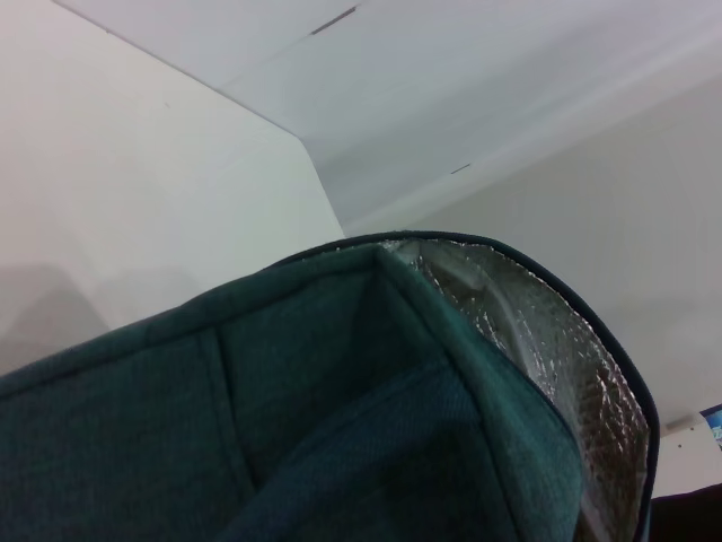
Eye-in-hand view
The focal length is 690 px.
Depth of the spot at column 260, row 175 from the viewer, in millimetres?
approx. 652 mm
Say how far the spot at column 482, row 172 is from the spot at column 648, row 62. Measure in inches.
approx. 14.5 in
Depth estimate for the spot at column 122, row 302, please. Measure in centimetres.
approx. 36.7 cm
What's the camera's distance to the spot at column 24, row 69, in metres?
approx. 0.377 m
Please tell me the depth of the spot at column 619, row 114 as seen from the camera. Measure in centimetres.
approx. 135.3 cm
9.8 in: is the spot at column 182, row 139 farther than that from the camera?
yes
